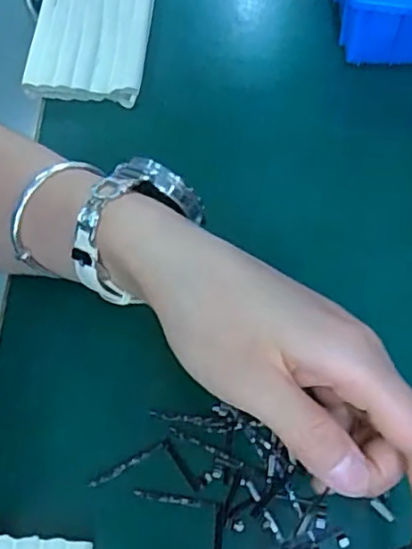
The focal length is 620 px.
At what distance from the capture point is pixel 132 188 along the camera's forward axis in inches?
10.82

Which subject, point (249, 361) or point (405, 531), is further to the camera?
point (405, 531)

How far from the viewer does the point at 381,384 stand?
217mm

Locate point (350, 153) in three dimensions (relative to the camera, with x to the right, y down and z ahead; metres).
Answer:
(0.107, -0.090, 0.449)

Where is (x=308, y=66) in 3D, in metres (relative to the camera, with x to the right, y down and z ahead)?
(0.078, -0.158, 0.456)

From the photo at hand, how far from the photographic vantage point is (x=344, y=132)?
454 millimetres

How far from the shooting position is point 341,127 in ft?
1.491

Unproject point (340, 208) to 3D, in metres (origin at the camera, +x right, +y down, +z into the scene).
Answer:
(0.097, -0.048, 0.437)

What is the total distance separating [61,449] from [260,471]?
0.328 ft

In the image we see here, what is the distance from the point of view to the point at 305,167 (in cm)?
45.7

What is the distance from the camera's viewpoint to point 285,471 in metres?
0.306

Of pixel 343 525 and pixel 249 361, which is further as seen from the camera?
pixel 343 525

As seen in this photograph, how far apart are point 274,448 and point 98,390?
3.82 inches

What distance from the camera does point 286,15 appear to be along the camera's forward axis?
469 millimetres

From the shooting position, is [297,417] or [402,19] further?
[402,19]

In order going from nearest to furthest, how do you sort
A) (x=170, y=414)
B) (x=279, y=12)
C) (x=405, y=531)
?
(x=405, y=531) → (x=170, y=414) → (x=279, y=12)

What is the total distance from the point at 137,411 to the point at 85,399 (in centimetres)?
2.9

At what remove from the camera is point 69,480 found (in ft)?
1.021

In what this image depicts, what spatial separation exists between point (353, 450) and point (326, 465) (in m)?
0.013

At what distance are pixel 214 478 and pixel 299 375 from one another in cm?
10.8

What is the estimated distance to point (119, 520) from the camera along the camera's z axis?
304mm

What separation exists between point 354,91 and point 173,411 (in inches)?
10.62

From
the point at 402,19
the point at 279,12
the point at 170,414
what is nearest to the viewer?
the point at 170,414
